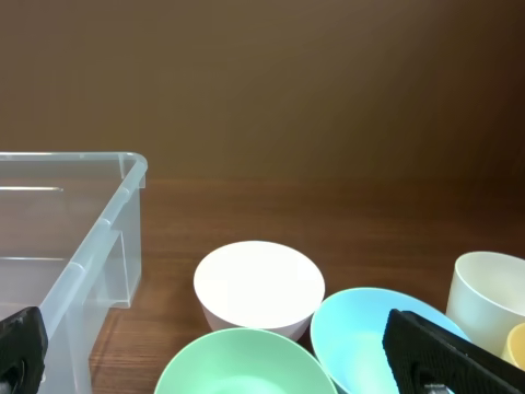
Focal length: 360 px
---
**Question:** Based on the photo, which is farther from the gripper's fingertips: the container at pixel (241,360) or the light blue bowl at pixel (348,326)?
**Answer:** light blue bowl

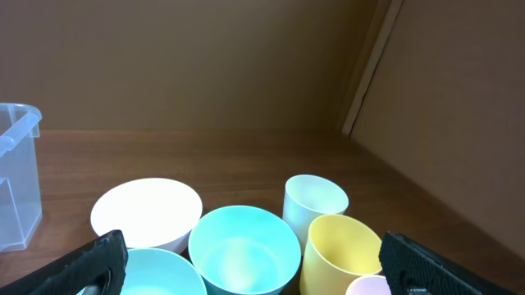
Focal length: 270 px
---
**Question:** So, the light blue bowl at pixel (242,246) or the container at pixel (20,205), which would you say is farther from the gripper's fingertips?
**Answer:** container

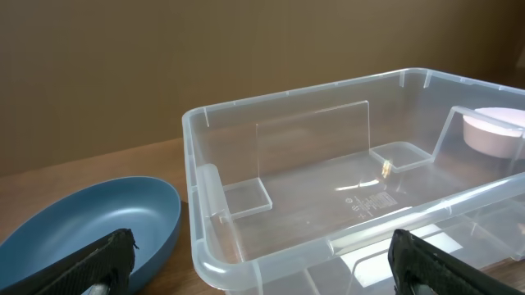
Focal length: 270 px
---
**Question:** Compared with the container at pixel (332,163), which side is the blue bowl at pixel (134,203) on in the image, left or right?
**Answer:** left

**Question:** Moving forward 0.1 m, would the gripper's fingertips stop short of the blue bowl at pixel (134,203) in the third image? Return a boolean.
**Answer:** true

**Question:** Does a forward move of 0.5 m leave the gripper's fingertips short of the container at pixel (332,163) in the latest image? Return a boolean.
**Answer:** false

